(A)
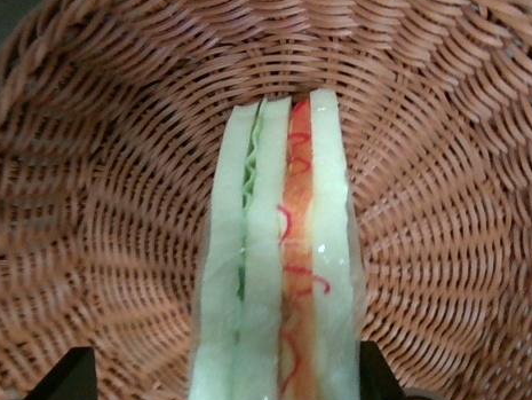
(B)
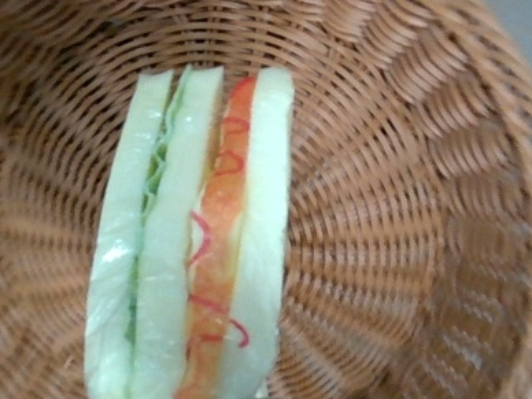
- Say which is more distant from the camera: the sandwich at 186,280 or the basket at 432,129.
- Looks like the basket.
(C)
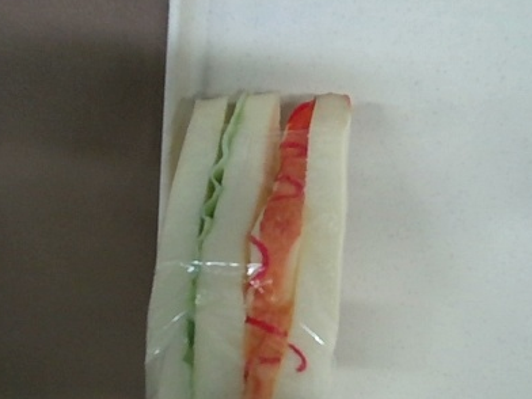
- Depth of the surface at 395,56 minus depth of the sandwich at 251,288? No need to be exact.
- 4 cm farther.
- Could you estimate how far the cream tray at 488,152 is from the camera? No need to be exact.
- Depth: 18 cm.
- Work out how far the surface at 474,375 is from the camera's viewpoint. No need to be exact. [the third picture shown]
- About 20 cm.
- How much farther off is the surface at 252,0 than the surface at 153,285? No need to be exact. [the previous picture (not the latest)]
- 10 cm.
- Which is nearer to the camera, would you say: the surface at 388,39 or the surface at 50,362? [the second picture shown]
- Should be the surface at 388,39.
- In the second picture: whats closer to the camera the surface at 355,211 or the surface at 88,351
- The surface at 88,351, I think.
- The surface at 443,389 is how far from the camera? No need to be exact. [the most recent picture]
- Its depth is about 20 cm.
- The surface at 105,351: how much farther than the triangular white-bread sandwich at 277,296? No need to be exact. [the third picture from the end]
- Something like 10 cm.
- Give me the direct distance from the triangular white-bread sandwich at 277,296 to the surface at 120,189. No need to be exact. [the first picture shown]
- Roughly 11 cm in a straight line.
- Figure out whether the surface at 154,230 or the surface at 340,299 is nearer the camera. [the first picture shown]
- That would be the surface at 340,299.
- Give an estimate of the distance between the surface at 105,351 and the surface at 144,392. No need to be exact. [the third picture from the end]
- Close to 3 cm.
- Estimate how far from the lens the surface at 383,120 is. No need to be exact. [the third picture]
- Maybe 18 cm.
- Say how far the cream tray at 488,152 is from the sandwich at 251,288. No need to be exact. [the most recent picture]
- My estimate is 10 cm.
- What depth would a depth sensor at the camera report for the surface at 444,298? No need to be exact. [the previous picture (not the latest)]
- It's 25 cm away.
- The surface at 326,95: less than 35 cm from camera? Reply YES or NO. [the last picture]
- YES
